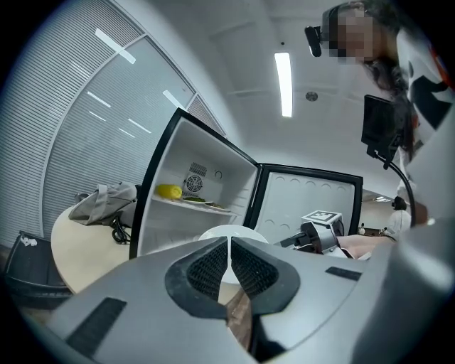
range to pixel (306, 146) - 2.34 metres
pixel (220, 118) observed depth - 2.03 metres
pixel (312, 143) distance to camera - 2.27 metres
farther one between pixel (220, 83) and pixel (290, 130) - pixel (290, 130)
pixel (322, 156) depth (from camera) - 2.10 metres
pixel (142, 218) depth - 0.22 metres
